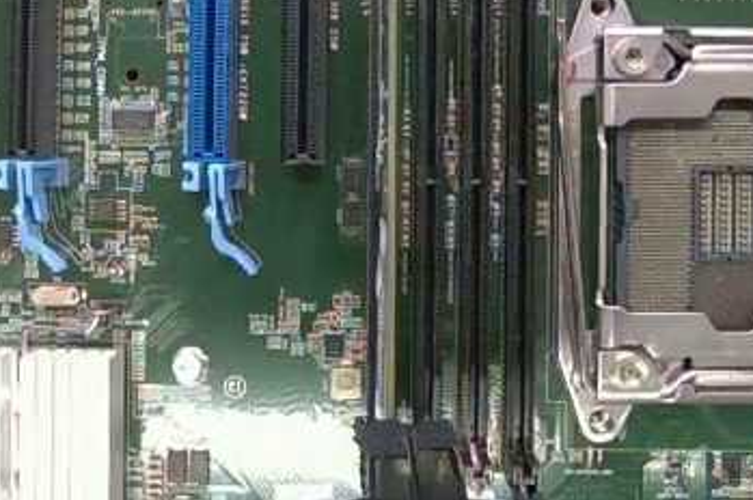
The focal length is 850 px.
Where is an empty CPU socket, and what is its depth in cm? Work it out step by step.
Position in the image: (736, 220)
Opposite edges: (736, 29), (736, 399)
Size in the image = 399 − 29 = 370 px
Real size ≈ 8.4 cm
Distance = focal length × real size / size in the image = 850 × 8.4 / 370 = 19.3 cm
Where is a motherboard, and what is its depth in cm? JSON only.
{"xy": [130, 317], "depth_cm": 19.6}
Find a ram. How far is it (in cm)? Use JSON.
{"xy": [385, 102], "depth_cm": 19.5}
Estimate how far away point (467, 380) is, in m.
0.194
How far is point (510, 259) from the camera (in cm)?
19.4
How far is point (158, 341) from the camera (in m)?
0.196
